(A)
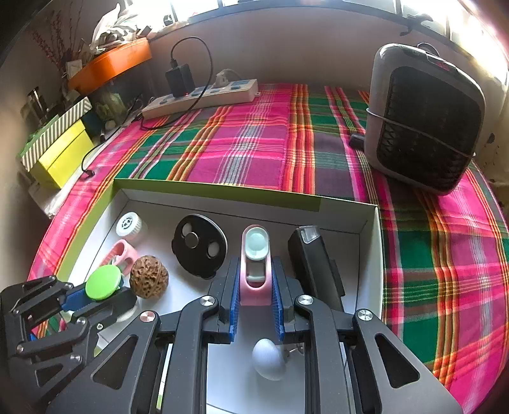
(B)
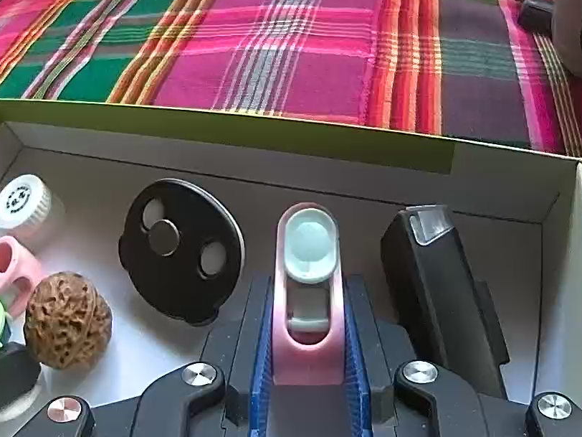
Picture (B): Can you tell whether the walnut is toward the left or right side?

left

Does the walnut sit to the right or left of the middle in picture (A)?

left

